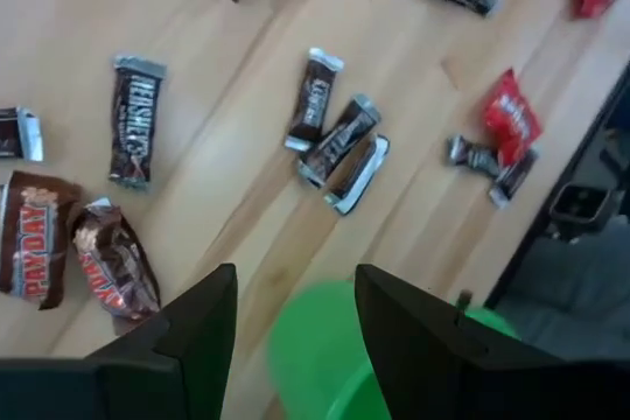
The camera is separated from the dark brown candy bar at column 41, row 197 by 22.4 cm.
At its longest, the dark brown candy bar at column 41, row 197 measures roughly 7.5 cm.
